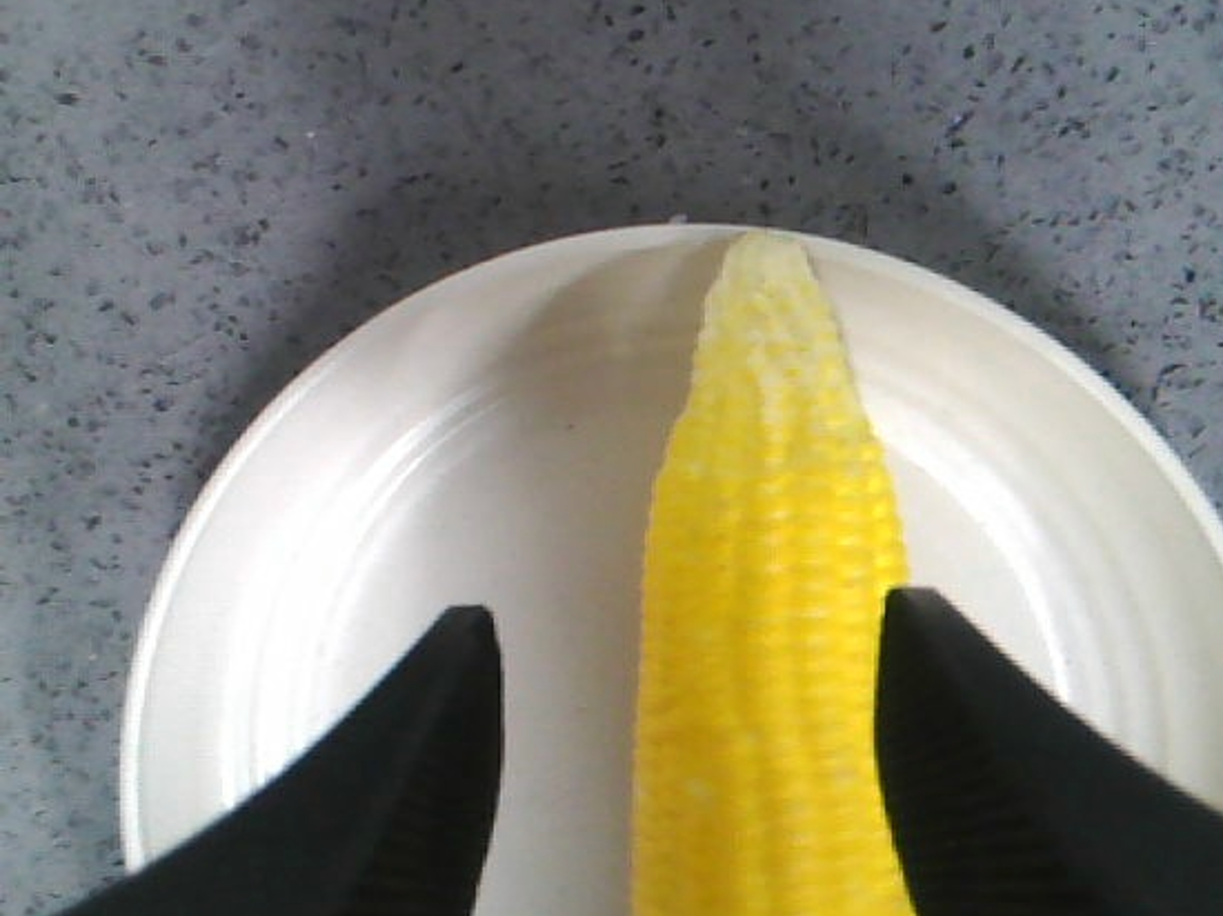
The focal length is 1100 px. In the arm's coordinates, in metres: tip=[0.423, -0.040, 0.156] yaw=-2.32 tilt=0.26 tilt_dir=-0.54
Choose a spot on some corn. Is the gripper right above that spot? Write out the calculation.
Corn: at (763, 852)
Going straight down, the gripper lands at: (698, 551)
Error right in the image ≈ 0.010 m
Error up in the image ≈ -0.045 m
Image right, in the arm's axes = (cos(yaw), sin(yaw)) = (cos(-2.32), sin(-2.32)) = (-0.681, -0.732)
Image up, in the arm's axes = (-sin(yaw), cos(yaw)) = (0.732, -0.681)
Move = error right × image right + error up × image up = 0.010 × (-0.681, -0.732) + (-0.045) × (0.732, -0.681) = (-0.040, 0.023) m
Goal = tip + move = (0.423, -0.040) + (-0.040, 0.023) = (0.383, -0.017) m
Distance to move = √((-0.040)² + 0.023²) = 0.046 m
Lined up (within 0.02 m)? 0.046 ≥ 0.02, so no
